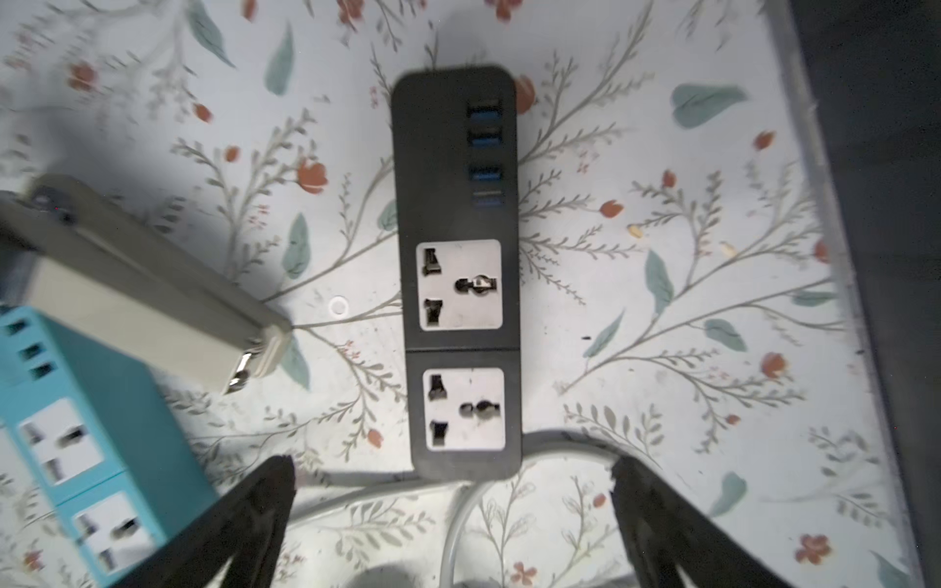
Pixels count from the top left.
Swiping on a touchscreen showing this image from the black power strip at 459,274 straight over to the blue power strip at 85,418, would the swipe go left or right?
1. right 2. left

2

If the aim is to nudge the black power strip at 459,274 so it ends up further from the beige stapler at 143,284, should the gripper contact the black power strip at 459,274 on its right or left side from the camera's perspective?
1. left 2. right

1

